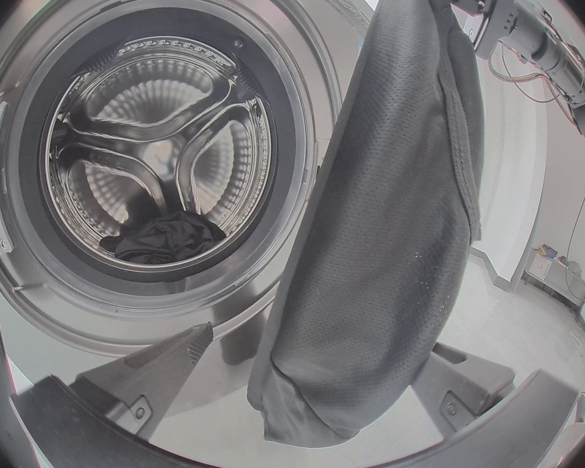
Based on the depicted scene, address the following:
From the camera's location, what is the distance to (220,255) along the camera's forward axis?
24.0cm

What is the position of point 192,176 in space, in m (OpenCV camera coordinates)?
(-0.232, -0.135, 0.369)

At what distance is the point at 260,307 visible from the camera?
0.839 feet

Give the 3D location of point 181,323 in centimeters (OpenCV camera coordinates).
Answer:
(-13.6, 11.1, 18.2)

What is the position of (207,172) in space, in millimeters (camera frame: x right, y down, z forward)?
(-210, -153, 399)

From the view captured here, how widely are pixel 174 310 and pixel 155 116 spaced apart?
0.380 meters

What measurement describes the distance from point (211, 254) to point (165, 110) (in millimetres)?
333

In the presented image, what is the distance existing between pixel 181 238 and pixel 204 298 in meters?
0.123

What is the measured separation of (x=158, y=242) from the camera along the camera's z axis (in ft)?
0.798

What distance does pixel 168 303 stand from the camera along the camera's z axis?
0.166 meters

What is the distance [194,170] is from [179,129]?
0.099 meters

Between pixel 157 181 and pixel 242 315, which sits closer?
pixel 242 315

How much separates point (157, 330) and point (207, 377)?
155mm

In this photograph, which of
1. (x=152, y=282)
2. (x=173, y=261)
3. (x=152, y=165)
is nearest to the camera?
(x=152, y=282)

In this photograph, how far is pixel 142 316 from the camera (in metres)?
0.147

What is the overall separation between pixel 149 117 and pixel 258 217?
330 millimetres

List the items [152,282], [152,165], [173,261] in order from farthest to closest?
[152,165], [173,261], [152,282]

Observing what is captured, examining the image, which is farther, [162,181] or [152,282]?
[162,181]

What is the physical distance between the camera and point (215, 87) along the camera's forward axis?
12.98 inches

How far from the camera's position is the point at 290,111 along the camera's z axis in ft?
0.589

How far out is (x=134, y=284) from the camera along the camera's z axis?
15.6cm

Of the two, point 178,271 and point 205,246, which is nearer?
point 178,271

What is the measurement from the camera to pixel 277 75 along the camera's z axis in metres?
0.151
